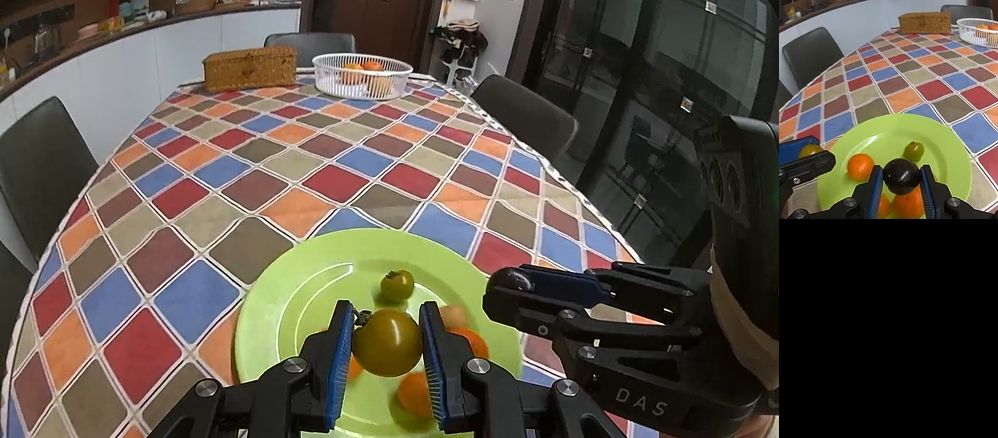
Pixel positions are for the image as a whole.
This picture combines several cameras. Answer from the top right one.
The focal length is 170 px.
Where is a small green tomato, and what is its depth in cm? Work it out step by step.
Position in the image: (914, 151)
Endpoints: (904, 147), (923, 155)
Size in the image = √((923 - 904)² + (155 - 147)²) = 21 px
True size ≈ 2.8 cm
Distance from the camera = focal length · true size / size in the image = 170 · 2.8 / 21 = 22.7 cm
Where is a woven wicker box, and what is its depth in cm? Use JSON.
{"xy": [925, 22], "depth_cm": 69.6}
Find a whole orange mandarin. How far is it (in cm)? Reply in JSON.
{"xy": [860, 166], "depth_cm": 21.7}
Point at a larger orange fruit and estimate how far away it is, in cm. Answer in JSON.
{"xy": [908, 202], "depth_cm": 17.0}
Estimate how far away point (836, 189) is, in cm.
21.8
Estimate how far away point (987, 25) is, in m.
0.648
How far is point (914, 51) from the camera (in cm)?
56.9
